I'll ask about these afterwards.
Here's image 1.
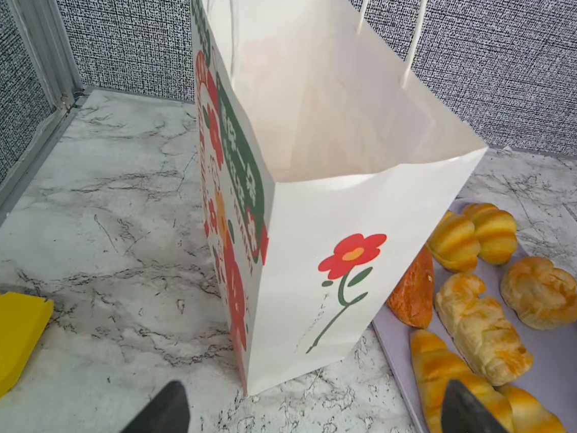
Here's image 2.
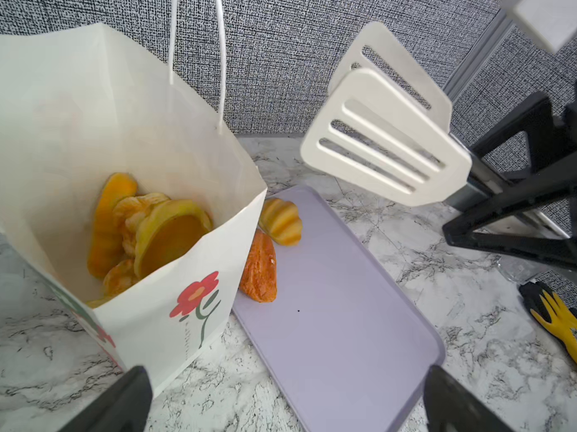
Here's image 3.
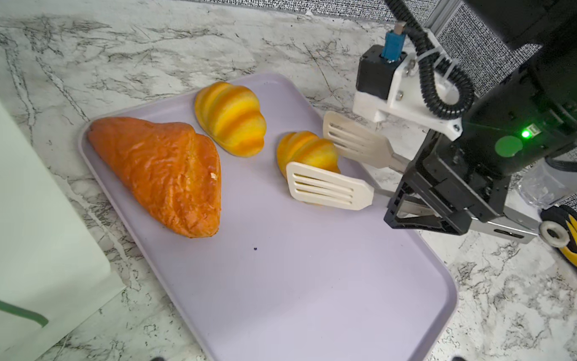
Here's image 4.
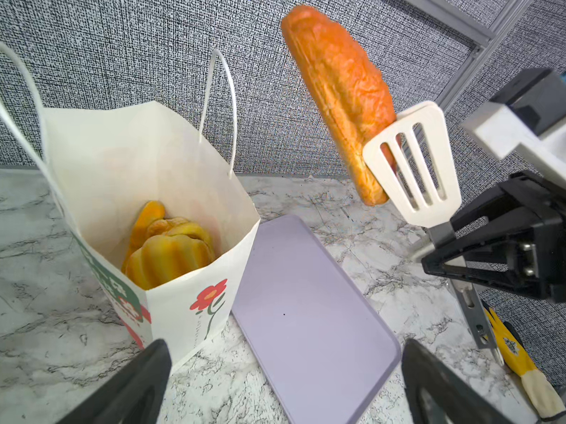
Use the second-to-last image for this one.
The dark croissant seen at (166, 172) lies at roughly 10.1 inches from the camera.
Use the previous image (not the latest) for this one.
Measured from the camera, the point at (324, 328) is 10.4 inches away.
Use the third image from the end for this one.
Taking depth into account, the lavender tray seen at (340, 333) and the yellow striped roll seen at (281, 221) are 7.4 inches apart.
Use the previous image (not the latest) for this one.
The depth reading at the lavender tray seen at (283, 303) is 10.4 inches.
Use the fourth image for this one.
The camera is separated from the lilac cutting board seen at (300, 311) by 18.2 inches.
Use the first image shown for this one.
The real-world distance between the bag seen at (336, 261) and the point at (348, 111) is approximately 5.4 inches.
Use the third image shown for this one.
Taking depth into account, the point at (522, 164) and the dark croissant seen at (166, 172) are 10.9 inches apart.
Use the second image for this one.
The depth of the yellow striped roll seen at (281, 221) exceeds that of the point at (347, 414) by 4.2 inches.
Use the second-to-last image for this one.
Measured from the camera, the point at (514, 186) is 19.2 inches away.
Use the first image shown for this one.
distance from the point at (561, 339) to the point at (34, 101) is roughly 31.6 inches
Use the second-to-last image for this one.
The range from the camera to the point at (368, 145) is 12.5 inches.
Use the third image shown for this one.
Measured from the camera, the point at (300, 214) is 12.7 inches away.
